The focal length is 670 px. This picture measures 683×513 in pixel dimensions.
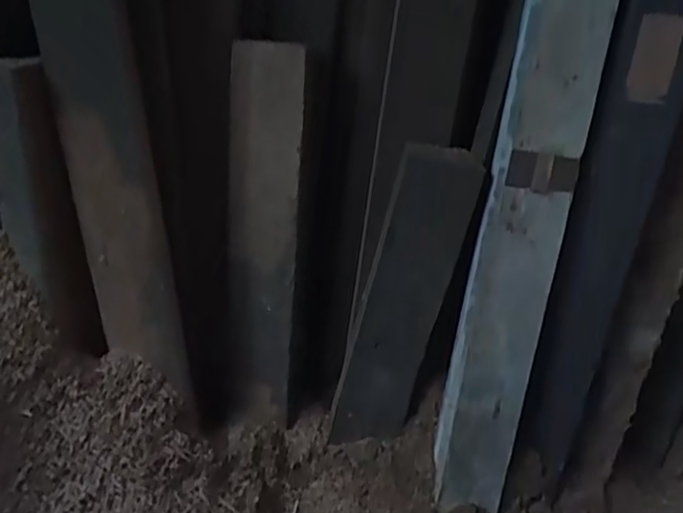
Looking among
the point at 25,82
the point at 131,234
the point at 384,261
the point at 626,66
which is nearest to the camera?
the point at 25,82

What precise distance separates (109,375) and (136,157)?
1.101ft

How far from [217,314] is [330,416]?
0.270m

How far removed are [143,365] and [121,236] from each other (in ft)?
0.682

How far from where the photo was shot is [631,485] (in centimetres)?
128.3

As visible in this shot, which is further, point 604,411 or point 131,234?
point 604,411

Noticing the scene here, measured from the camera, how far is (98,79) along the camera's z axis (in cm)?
86.6

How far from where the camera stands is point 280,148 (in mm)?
951

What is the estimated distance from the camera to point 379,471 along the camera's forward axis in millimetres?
1143

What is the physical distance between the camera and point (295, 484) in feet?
3.760

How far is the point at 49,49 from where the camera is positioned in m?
0.851

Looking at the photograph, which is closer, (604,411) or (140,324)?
(140,324)

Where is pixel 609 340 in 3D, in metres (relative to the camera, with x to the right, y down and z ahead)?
(0.474, 0.148, 1.184)

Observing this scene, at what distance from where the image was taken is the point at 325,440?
3.815 feet

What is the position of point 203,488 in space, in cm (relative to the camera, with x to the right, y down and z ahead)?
(-21.6, 36.3, 104.8)

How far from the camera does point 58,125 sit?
34.98 inches

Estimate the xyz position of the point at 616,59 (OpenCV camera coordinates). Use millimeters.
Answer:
(485, -346, 1181)

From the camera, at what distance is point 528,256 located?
1.073m

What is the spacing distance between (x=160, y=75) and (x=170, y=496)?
0.617 meters

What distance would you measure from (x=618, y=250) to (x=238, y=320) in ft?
2.141

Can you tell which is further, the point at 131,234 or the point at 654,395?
the point at 654,395

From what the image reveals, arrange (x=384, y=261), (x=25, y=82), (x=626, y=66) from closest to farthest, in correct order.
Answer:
(x=25, y=82) < (x=384, y=261) < (x=626, y=66)

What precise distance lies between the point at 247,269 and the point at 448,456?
0.456 m
